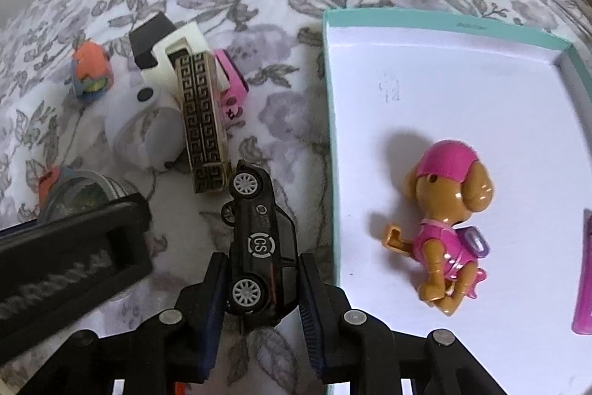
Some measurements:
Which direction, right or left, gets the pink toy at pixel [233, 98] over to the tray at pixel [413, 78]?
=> right
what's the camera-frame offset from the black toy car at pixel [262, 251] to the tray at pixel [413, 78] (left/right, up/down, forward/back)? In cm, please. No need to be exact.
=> 10 cm right, 9 cm up and 6 cm forward
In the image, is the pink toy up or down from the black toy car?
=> up
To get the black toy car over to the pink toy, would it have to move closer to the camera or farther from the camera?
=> farther
